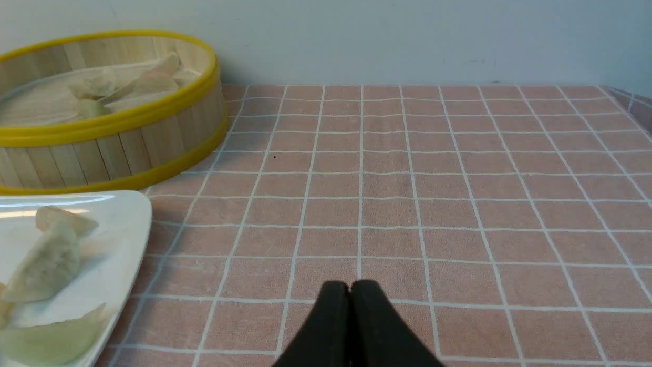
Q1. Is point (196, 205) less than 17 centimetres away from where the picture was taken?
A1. No

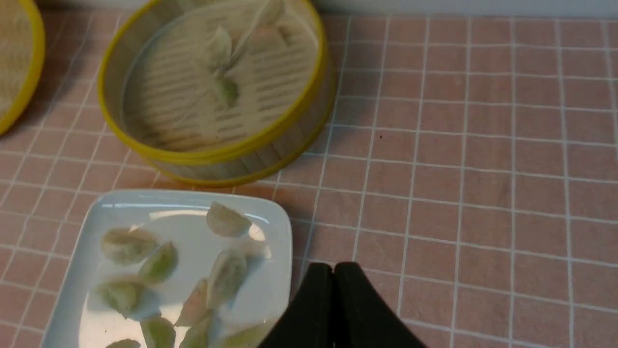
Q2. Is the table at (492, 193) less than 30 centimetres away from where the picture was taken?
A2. No

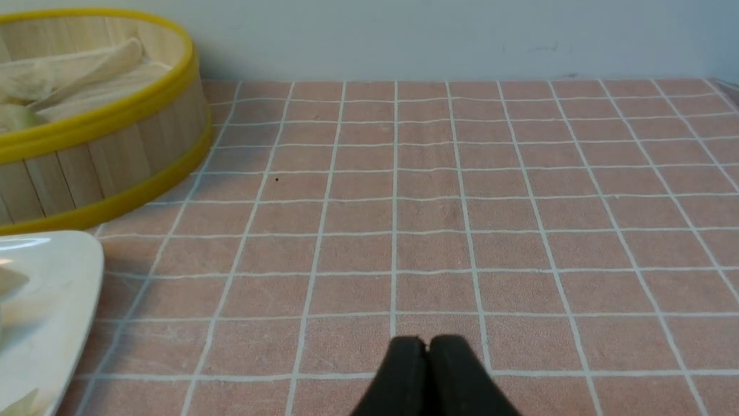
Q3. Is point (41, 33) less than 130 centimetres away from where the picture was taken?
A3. Yes

